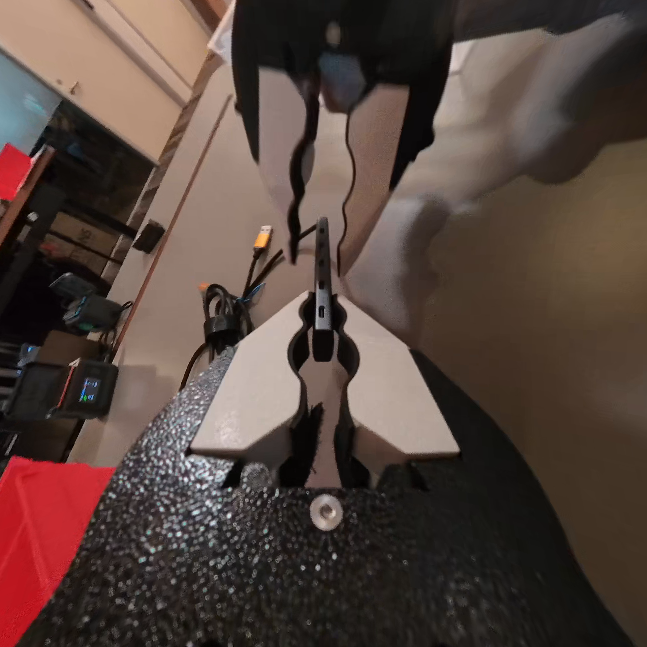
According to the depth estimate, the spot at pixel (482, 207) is 0.179m from the camera.
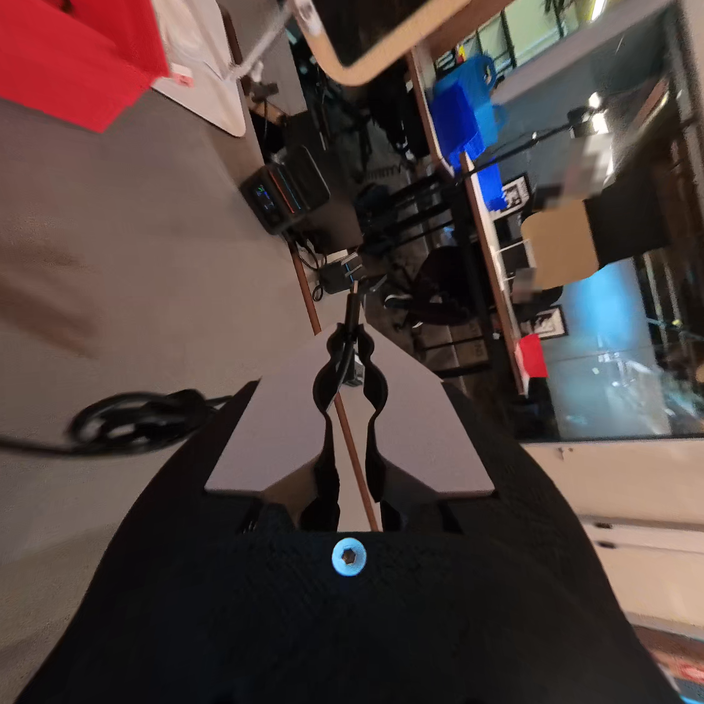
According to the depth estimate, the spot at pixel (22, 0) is 0.164m from the camera.
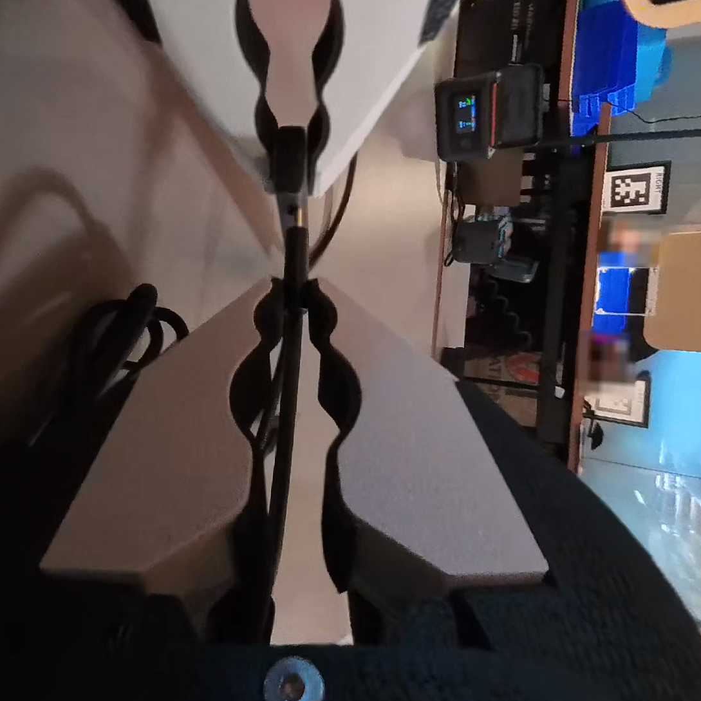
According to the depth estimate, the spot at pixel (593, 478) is 3.805m from the camera.
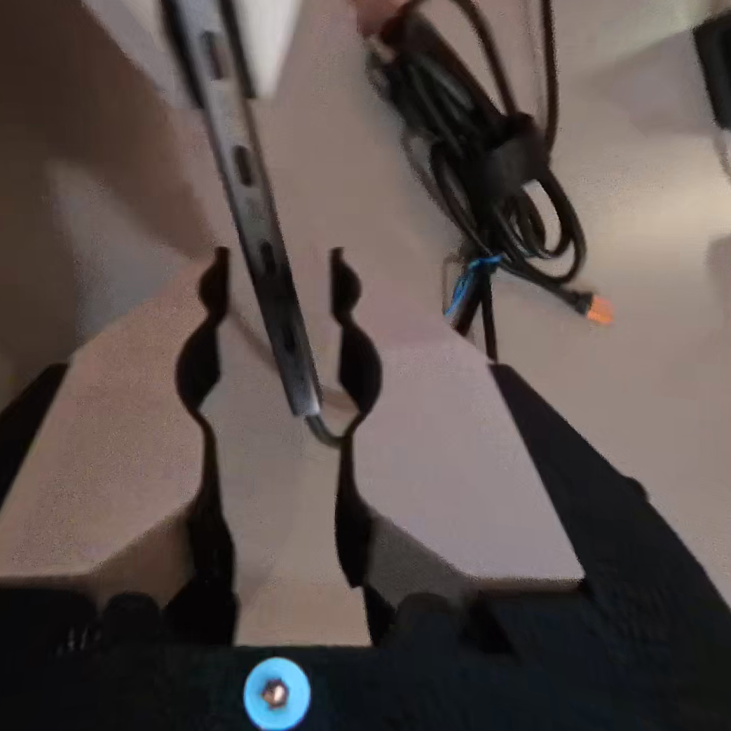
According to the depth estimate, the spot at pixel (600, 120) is 0.315m from the camera.
